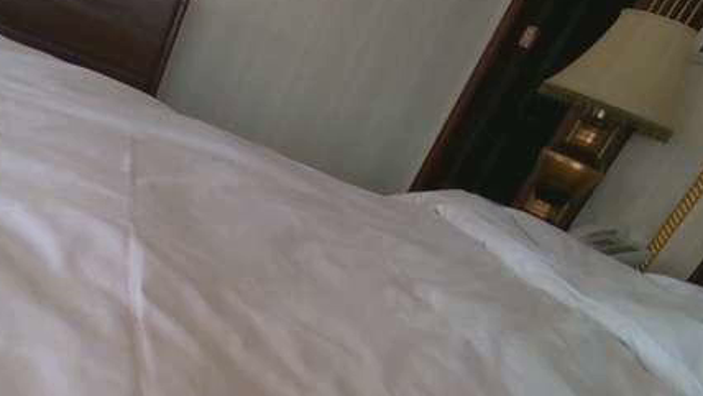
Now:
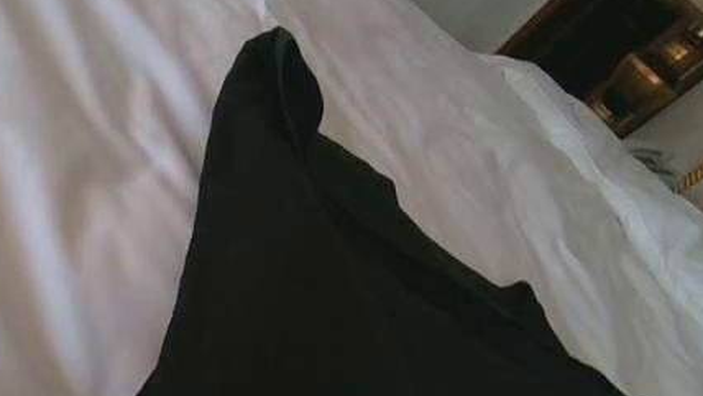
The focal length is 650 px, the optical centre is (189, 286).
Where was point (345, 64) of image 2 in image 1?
[264, 316]
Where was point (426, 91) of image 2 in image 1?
[368, 295]
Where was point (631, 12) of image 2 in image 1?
[524, 108]
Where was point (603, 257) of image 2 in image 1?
out of view
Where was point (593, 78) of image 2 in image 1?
[518, 179]
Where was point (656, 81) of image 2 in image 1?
[579, 166]
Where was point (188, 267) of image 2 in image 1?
out of view
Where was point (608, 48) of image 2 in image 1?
[518, 143]
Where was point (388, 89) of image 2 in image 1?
[325, 322]
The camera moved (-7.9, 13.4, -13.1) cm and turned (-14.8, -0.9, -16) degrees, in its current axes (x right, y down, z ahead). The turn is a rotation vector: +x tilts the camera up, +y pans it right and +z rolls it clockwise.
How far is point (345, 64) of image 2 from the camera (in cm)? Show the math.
In image 1: (264, 316)
Lens distortion: small
Corrected for the turn = (264, 316) rotated by (14.8, 0.9, 16) degrees = (288, 170)
Parallax in y = 170 - 64 = 106 px
Pixels from centre = 170 - 286 = -116 px
Depth = (focal length * move down - pixels from centre * move ahead) / parallax = (650 * 13.4 - (-116) * (-13.1)) / 106 = (8710 - 1519.6) / 106 = 7190.4 / 106 = 67.8 cm
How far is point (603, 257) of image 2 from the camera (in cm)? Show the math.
In image 1: out of view, so can't triangulate
Estimated depth: about 83.4 cm
